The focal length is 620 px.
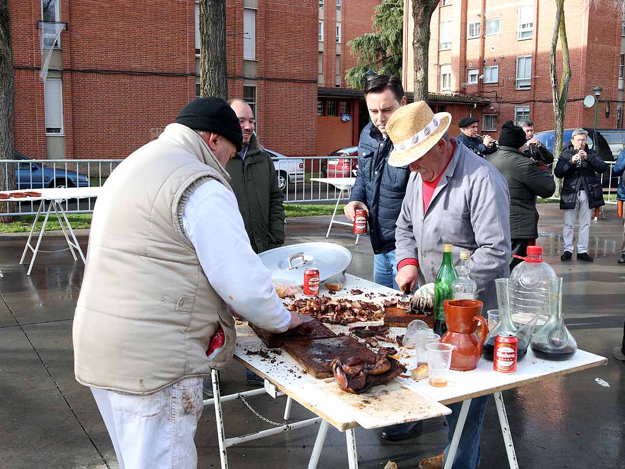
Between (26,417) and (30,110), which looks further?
(30,110)

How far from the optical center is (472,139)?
1036 cm

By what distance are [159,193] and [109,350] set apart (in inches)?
23.9

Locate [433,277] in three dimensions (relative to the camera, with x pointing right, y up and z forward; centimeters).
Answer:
(67, -23, 344)

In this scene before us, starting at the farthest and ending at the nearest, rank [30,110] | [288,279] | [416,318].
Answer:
[30,110]
[288,279]
[416,318]

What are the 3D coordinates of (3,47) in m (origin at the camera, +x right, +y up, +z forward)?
(-6.27, 3.79, 12.76)

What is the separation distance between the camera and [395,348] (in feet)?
9.03

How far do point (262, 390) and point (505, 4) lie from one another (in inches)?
1553

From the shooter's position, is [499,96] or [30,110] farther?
[499,96]

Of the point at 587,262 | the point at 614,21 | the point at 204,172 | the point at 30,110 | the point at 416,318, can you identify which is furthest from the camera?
the point at 614,21

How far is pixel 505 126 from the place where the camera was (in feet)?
22.5

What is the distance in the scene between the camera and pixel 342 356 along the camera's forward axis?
248 centimetres

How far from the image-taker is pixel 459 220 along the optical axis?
3.21 meters

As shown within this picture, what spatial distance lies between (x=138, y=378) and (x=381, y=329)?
119 centimetres

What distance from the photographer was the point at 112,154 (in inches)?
953

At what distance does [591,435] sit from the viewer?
4.08m

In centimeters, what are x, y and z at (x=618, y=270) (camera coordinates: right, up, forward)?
(460, -54, 932)

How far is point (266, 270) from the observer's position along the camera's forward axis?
2.36 meters

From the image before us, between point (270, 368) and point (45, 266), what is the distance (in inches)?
296

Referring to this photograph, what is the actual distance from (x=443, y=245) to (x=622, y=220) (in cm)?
1334

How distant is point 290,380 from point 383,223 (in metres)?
2.39

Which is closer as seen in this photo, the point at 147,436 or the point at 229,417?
the point at 147,436

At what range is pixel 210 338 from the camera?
2.45 m
